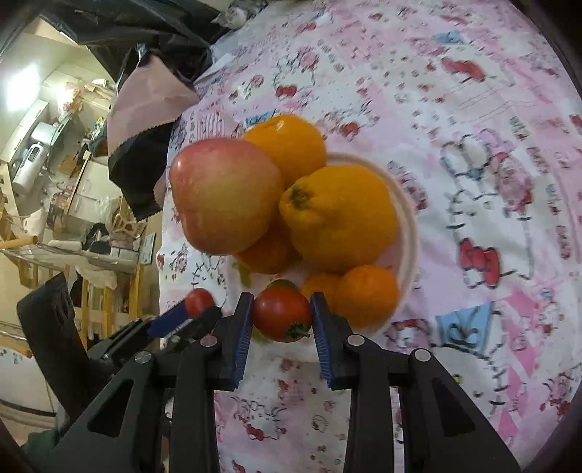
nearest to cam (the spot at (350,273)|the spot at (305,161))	spot at (350,273)
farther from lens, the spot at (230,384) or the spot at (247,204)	spot at (247,204)
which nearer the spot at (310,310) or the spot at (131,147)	spot at (310,310)
